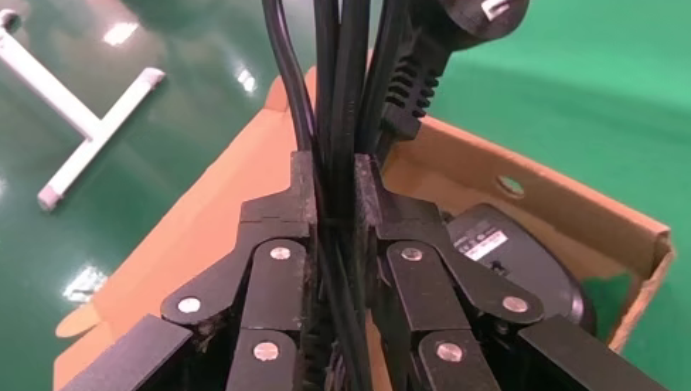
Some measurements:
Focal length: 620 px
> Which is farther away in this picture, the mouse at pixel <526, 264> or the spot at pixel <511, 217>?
spot at pixel <511, 217>
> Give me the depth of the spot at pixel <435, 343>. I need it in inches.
4
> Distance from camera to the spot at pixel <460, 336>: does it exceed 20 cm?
no
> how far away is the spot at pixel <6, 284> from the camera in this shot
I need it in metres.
1.50
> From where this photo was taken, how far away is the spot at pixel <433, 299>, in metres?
0.11
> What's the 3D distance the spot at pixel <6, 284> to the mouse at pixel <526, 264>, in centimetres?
153
